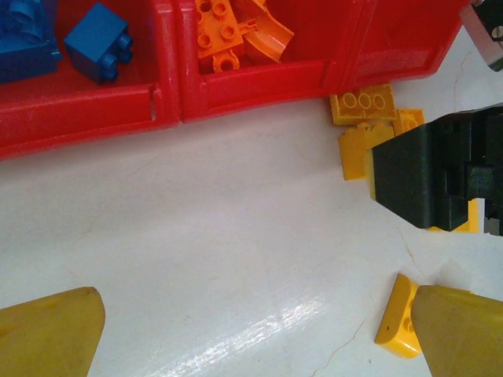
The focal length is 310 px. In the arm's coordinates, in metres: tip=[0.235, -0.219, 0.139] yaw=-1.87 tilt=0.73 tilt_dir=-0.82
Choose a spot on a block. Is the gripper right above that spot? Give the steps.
Block: at (98, 43)
Spot straight below the gripper: (181, 270)
Gap right in the picture ≈ -0.056 m
Gap up in the picture ≈ 0.126 m
Picture right, in the arm's axes = (cos(yaw), sin(yaw)) = (cos(-1.87), sin(-1.87)) = (-0.295, -0.956)
Picture up, in the arm's axes = (-sin(yaw), cos(yaw)) = (0.956, -0.295)
Move = gap right × picture right + gap up × picture up = -0.056 × (-0.295, -0.956) + 0.126 × (0.956, -0.295) = (0.137, 0.016) m
Target = tip + move = (0.235, -0.219) + (0.137, 0.016) = (0.372, -0.203) m
Distance to move = √(0.137² + 0.016²) = 0.138 m
Lined up (within 0.02 m)? 0.138 ≥ 0.02, so no
